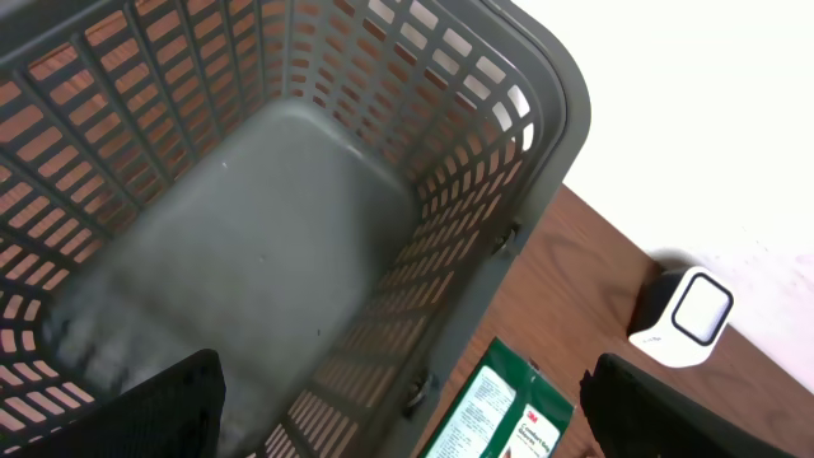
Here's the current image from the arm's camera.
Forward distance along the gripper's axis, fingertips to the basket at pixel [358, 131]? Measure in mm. ~428mm
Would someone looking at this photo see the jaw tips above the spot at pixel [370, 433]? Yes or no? yes
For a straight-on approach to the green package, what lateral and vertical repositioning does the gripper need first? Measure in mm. 113mm right / 339mm down
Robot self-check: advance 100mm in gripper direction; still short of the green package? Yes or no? yes
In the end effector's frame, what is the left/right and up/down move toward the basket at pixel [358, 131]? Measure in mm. 63mm left / 41mm down
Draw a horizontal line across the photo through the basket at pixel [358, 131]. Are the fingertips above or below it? below
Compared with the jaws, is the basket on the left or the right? left
